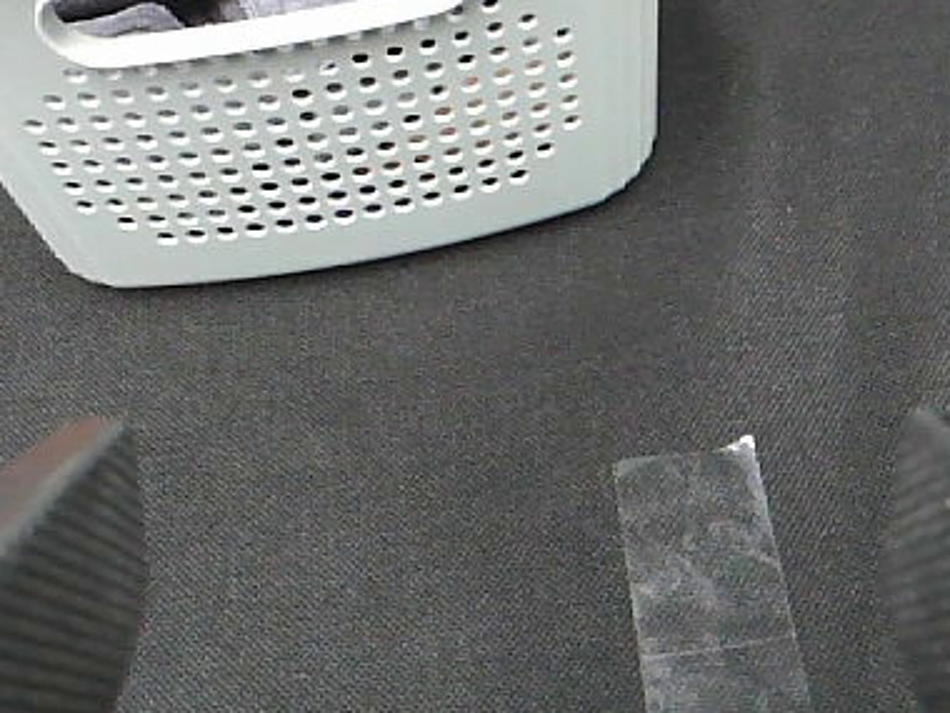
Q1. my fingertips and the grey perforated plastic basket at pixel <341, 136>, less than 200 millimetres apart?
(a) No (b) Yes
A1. (a)

